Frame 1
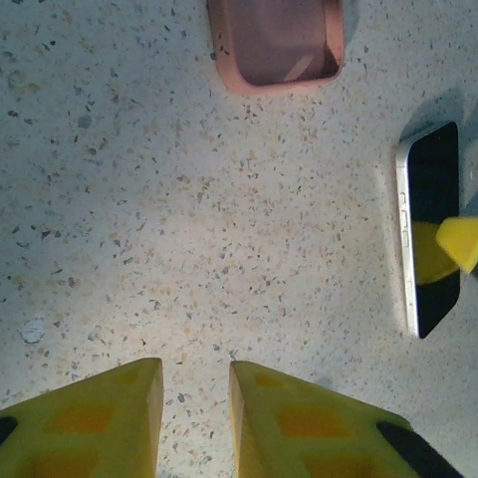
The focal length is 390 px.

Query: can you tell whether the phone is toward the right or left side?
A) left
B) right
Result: B
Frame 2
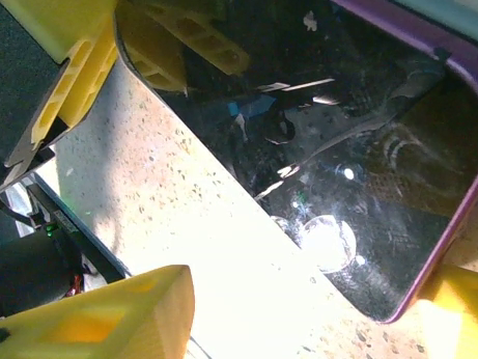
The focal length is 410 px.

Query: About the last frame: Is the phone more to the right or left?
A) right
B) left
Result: A
